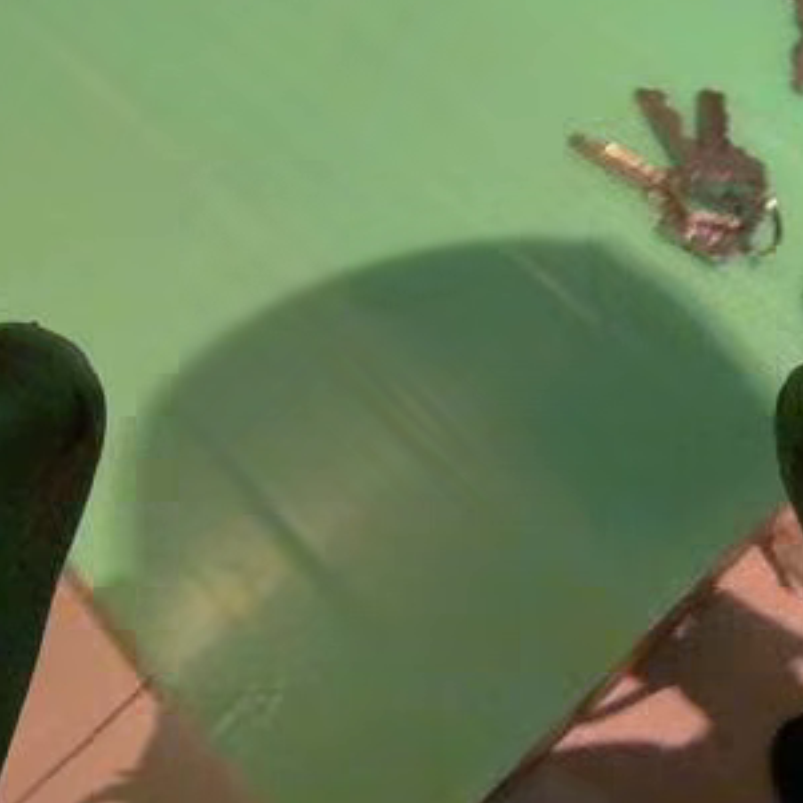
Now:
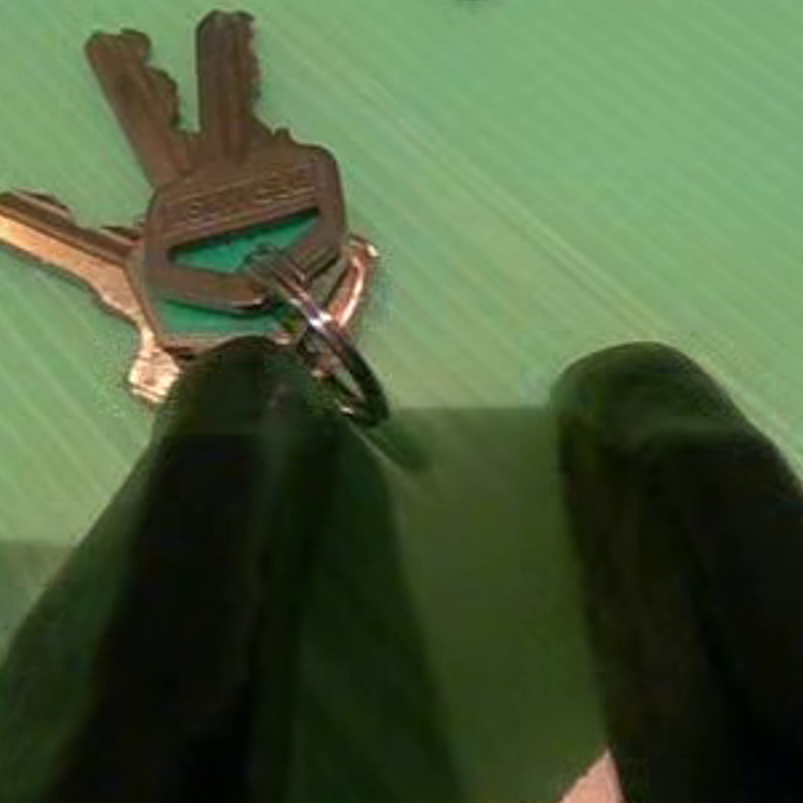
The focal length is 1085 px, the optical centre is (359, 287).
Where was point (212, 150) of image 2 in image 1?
[706, 148]
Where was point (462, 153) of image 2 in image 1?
out of view
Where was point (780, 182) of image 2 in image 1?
out of view
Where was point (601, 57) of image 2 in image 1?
out of view
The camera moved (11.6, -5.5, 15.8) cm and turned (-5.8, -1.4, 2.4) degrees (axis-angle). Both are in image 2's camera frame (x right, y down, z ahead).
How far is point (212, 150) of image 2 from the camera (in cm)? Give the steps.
In image 1: (706, 148)
Lens distortion: small
Without the rotation = (706, 148) rotated by (5.8, 1.4, -2.4) degrees = (734, 17)
Shift in x = 734 - 212 = 522 px
Pixels from centre = 734 - 359 = 375 px
Depth = (focal length × move right - pixels from centre × move ahead) / shift = (1085 × 11.6 - 375 × 15.8) / 522 = (12586 - 5925) / 522 = 6661 / 522 = 12.8 cm
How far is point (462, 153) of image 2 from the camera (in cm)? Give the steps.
In image 1: out of view, so can't triangulate
Estimated depth ≈ 12.9 cm
